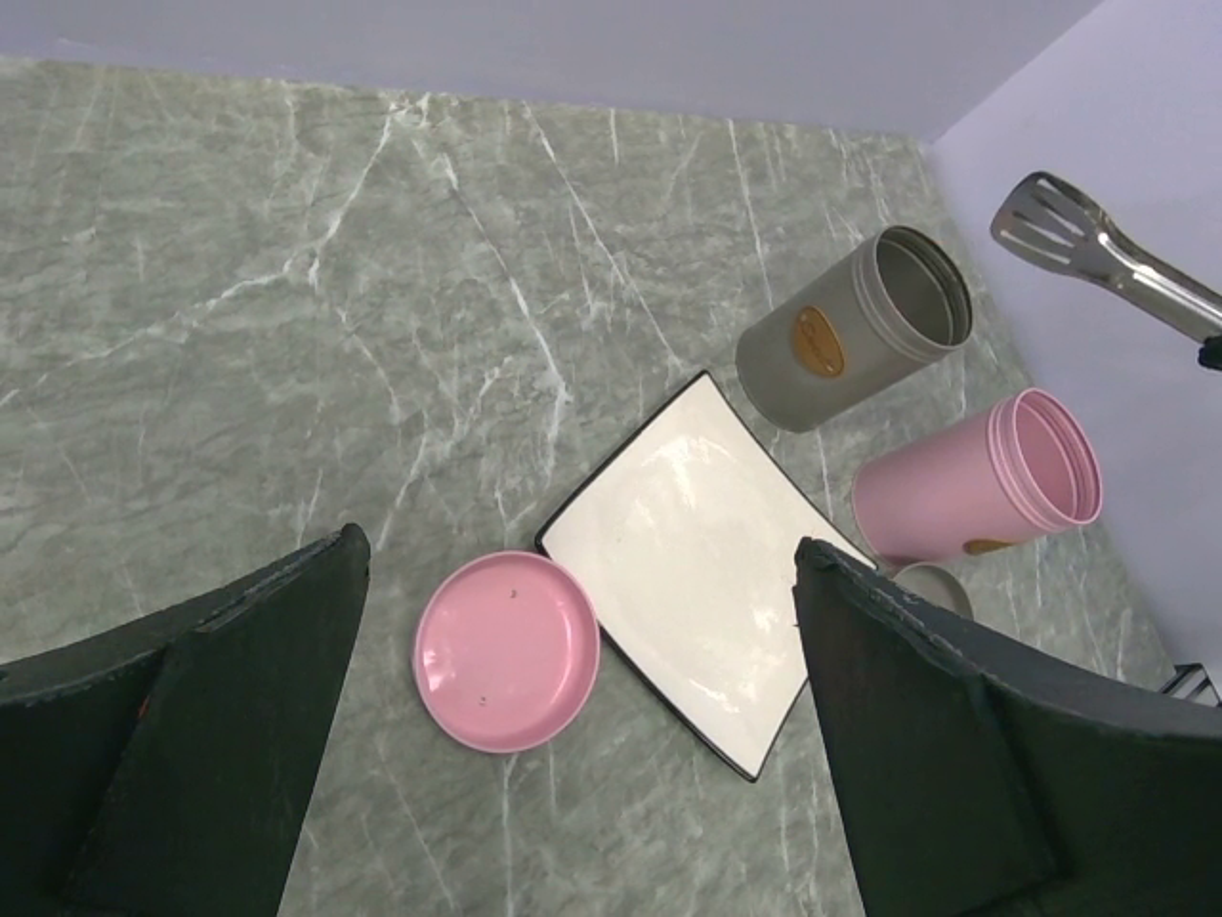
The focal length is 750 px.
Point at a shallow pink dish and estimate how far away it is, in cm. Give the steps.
Position in the image: (506, 635)
Edge pixels: (437, 722), (576, 582)
Size in pixels = sqrt((576 - 437)**2 + (722 - 582)**2) = 197 px
Physical size ~ 11.3 cm
Distance = focal length * physical size / size in pixels = 750 * 11.3 / 197 = 43.0 cm
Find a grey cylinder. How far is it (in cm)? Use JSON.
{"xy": [888, 310], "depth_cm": 51.2}
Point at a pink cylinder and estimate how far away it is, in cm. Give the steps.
Position in the image: (1007, 476)
Edge pixels: (955, 424), (996, 549)
Size in pixels = sqrt((996 - 955)**2 + (549 - 424)**2) = 132 px
Physical size ~ 10.2 cm
Distance = focal length * physical size / size in pixels = 750 * 10.2 / 132 = 58.0 cm
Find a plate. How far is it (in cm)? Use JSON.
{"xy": [680, 535], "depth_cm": 53.4}
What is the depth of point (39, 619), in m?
0.349
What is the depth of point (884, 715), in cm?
10.1
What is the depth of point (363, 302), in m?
0.488
